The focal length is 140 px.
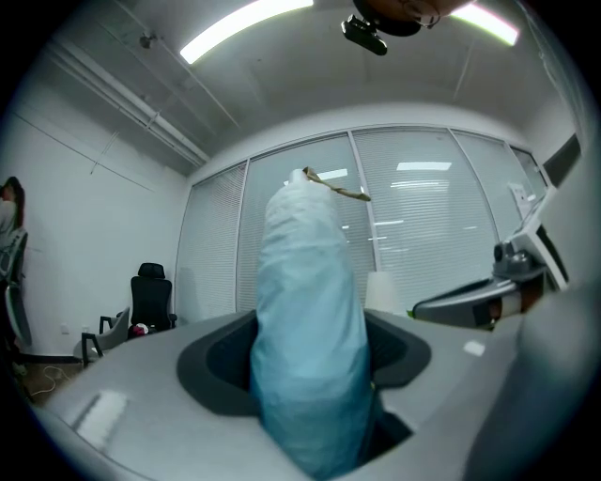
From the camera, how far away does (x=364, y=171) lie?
1.005m

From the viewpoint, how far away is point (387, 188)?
3.023 feet

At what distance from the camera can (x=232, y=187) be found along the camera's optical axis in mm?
1401

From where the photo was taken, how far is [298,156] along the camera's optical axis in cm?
123.8

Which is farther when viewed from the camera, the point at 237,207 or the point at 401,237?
the point at 237,207

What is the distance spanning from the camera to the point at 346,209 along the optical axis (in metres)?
0.977

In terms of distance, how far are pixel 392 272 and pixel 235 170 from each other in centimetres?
182.9

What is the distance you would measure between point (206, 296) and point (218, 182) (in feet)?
4.278

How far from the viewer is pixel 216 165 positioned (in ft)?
5.348

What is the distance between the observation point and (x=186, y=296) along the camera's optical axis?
1.258 m

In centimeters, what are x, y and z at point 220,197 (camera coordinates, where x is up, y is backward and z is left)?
(47.3, -142.5, 92.6)

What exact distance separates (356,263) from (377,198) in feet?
1.615

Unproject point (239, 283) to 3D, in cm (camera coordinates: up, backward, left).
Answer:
(-35.8, -108.2, 51.7)

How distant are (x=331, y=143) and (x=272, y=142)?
0.673m

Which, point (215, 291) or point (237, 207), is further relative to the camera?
point (237, 207)

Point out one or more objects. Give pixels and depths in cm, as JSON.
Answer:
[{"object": "sleeve", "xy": [310, 348], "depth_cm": 6.5}]

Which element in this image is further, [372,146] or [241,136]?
[241,136]

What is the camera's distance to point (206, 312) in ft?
3.682
